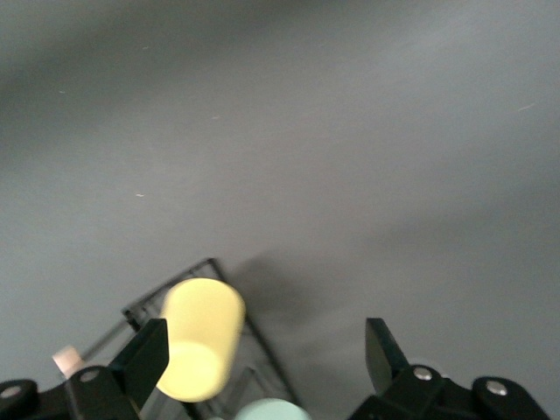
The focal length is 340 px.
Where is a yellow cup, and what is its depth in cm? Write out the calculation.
Position in the image: (203, 311)
Endpoints: (193, 402), (206, 278)
Size in the image = √((206 - 193)² + (402 - 278)²) = 125 px
Physical size ≈ 10.6 cm
Distance = focal length × physical size / size in the image = 340 × 10.6 / 125 = 28.8 cm
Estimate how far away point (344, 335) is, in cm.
41.2
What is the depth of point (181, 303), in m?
0.293
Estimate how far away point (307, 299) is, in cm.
40.8
